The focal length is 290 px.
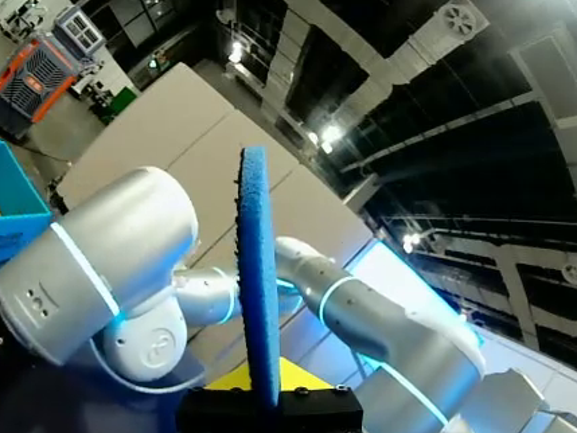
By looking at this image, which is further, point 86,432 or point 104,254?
point 86,432

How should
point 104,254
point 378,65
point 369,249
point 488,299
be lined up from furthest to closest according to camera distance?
point 488,299 > point 378,65 > point 369,249 > point 104,254

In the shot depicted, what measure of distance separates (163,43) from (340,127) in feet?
19.821

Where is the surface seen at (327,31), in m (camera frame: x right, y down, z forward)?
(0.893, -4.083, 5.251)

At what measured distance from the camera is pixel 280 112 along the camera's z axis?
853.0 cm

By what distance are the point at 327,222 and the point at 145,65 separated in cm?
815.2

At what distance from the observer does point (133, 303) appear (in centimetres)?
20.6

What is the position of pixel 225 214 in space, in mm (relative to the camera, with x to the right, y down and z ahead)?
(-492, -20, 2186)

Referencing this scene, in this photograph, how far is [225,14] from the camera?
6769mm

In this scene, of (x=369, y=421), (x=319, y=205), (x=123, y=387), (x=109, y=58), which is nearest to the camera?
(x=369, y=421)

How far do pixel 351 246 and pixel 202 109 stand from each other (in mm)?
1708

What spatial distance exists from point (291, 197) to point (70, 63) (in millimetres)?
2659

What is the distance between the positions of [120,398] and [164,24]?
939.5cm

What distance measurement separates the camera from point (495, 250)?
5780mm

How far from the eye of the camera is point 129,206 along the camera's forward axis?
20.3cm

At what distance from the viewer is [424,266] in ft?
27.641

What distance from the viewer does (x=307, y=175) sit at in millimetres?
2192

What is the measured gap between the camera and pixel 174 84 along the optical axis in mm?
2280

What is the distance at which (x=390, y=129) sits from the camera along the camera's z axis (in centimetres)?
666.2

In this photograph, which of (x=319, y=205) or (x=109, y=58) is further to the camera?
(x=109, y=58)

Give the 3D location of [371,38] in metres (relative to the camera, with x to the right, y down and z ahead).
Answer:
(1.747, -3.740, 4.893)

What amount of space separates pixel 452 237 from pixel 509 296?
8.410ft

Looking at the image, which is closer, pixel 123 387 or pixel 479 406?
pixel 479 406
